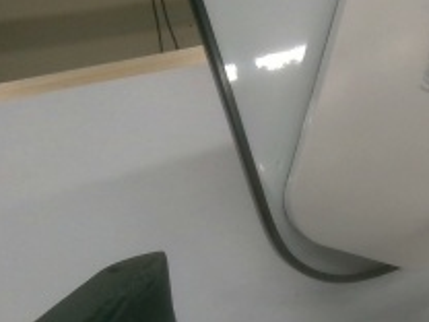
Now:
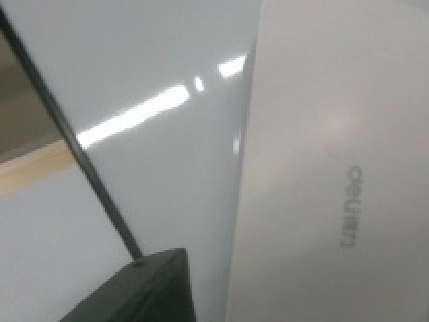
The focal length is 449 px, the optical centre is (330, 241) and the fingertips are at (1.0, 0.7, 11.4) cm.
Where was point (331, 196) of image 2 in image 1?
[418, 42]
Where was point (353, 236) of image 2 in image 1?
out of view
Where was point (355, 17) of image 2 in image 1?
out of view
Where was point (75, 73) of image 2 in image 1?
out of view
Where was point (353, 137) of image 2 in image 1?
out of view
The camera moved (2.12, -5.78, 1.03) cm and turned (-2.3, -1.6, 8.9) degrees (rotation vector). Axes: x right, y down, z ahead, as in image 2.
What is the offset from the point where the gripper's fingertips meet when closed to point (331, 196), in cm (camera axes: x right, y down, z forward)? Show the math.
In image 1: (418, 42)
Lens distortion: small
With the camera's turn undone = (418, 42) rotated by (2.3, 1.6, -8.9) degrees = (399, 6)
Shift in y = 6 - 196 = -190 px
Pixels from centre = 6 - 241 = -235 px
Depth = (focal length * move down - pixels from centre * move ahead) / shift = (449 * (-5.78) - (-235) * 1.03) / (-190) = (-2595.22 - (-242.05)) / (-190) = -2353.17 / (-190) = 12.4 cm
Right of the camera = (x - centre x) * depth / focal length = (331 - 330) * 12.4 / 449 = 0.0 cm
Down from the camera = (y - centre y) * depth / focal length = (196 - 241) * 12.4 / 449 = -1.2 cm
From the fingertips = (right, down, depth) - fingertips = (0.0, -1.2, 12.4) - (1.0, 0.7, 11.4) = (-1.0, -1.9, 1.0) cm
Between the fingers? no
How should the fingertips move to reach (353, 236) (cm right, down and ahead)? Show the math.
In image 1: out of view, so can't triangulate
Depth: about 13.4 cm
Right of the camera = (x - centre x) * depth / focal length = (353 - 330) * 13.4 / 449 = 0.7 cm
Down from the camera = (y - centre y) * depth / focal length = (236 - 241) * 13.4 / 449 = -0.1 cm
From the fingertips = (right, down, depth) - fingertips = (0.7, -0.1, 13.4) - (1.0, 0.7, 11.4) = (-0.3, -0.8, 2.0) cm
Between the fingers? no
